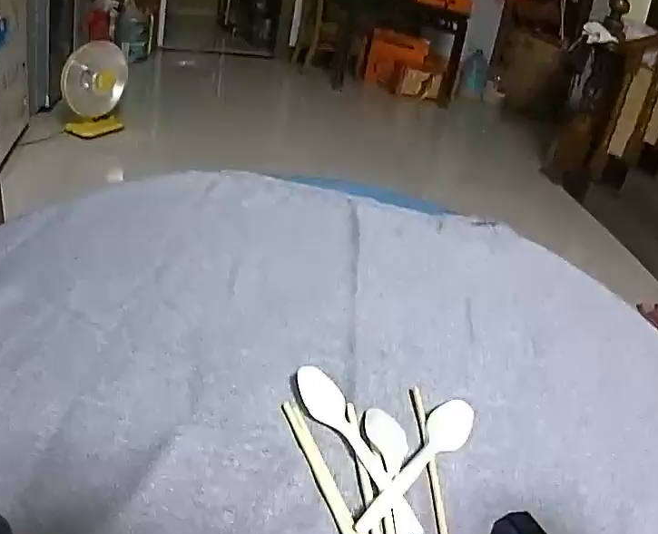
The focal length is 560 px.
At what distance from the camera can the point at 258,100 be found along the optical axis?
3275mm

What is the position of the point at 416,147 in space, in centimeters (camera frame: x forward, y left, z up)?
(307.7, -49.7, 67.9)

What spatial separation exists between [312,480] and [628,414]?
339 millimetres

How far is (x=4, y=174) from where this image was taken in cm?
196.7

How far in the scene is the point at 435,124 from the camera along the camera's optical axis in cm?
361.5

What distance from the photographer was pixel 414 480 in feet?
1.19

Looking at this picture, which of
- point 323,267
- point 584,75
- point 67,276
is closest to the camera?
point 67,276

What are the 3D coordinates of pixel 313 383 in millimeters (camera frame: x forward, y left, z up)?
(422, 11, -89)

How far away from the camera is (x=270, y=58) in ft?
14.40

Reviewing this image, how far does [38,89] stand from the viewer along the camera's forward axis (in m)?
2.42

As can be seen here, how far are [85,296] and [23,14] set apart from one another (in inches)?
86.88

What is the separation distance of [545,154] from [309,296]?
364.8 centimetres

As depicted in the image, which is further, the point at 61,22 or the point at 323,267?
the point at 61,22

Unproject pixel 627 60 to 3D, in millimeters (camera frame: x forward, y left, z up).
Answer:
(2737, -1738, 1241)

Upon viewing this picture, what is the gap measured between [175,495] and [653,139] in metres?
3.64

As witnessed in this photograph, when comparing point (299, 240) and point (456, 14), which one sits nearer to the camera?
point (299, 240)

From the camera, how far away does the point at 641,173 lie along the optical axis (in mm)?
2974

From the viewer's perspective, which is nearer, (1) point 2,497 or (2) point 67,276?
(1) point 2,497

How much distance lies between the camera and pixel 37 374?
0.36 meters

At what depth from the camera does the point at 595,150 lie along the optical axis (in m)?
3.03

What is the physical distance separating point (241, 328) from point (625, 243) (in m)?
2.82

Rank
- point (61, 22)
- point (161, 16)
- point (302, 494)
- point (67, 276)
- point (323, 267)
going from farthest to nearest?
point (161, 16) → point (61, 22) → point (323, 267) → point (67, 276) → point (302, 494)

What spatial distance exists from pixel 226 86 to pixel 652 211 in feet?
8.67
